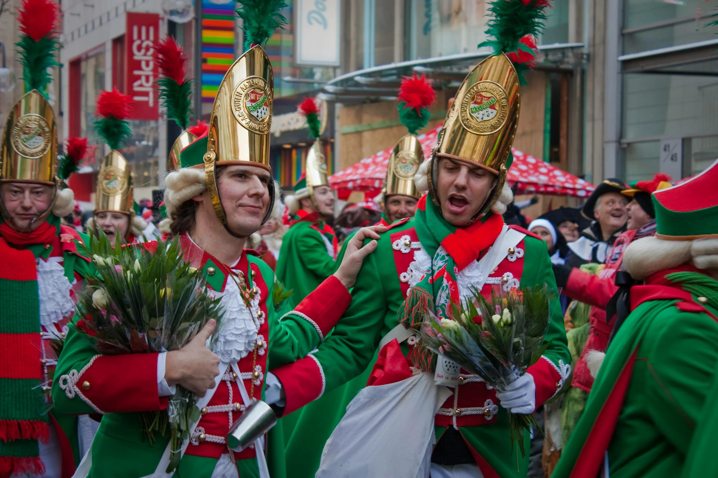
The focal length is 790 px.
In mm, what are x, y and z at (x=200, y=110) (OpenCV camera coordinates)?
(-3433, -2785, 17156)

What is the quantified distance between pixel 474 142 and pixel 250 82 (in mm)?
985

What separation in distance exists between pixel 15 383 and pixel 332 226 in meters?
7.59

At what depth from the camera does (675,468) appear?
2.34 metres

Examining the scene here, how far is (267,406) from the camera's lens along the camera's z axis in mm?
2820

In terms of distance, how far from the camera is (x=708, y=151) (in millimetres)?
12078

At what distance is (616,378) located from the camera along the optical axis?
8.16 feet

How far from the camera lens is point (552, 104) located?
15.0 metres

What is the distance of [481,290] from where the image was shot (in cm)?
327

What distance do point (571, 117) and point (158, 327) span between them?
13.2 meters

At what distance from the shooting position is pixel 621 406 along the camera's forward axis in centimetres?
249

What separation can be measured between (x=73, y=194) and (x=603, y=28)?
1092 centimetres

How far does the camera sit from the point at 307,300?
3.41 meters

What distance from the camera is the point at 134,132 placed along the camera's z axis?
30.0 m

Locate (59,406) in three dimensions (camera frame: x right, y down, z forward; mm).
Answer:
(-1003, 562, 2650)

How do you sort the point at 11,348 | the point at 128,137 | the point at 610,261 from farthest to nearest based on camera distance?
the point at 128,137, the point at 610,261, the point at 11,348

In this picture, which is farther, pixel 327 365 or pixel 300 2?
pixel 300 2

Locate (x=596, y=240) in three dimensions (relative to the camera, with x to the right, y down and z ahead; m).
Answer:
(2.15, 0.01, 7.20)

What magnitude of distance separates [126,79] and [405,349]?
60.6 ft

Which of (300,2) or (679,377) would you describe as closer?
(679,377)

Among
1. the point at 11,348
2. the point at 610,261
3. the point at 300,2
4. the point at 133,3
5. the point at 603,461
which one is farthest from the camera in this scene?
the point at 133,3

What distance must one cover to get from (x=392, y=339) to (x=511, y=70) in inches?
50.3

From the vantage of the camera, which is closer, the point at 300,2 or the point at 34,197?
the point at 34,197
